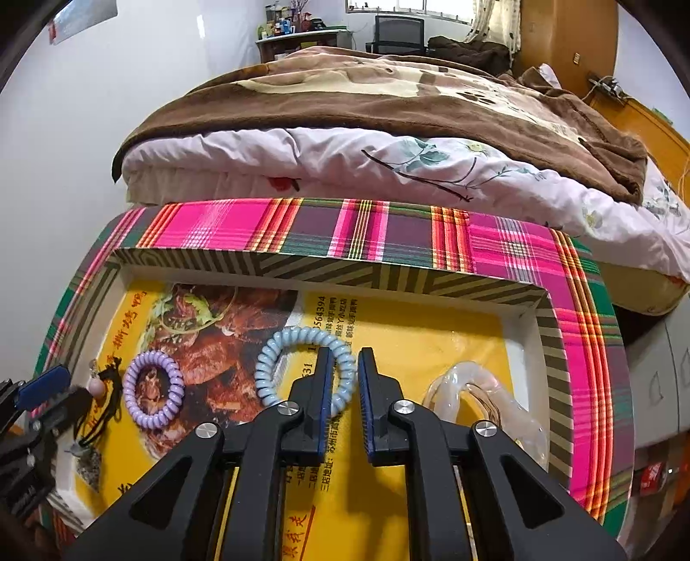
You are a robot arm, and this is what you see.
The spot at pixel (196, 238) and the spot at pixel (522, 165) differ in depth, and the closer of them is the spot at pixel (196, 238).
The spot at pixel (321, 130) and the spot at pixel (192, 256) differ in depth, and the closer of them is the spot at pixel (192, 256).
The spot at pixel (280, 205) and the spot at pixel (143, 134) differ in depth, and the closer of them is the spot at pixel (280, 205).
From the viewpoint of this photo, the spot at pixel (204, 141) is 435mm away.
